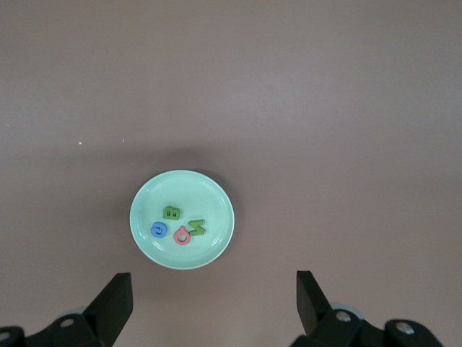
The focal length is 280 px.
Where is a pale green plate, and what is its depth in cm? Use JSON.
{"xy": [190, 191], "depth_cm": 54.2}
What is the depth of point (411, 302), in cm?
60.2
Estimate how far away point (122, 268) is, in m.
0.572
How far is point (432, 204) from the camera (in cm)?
56.4
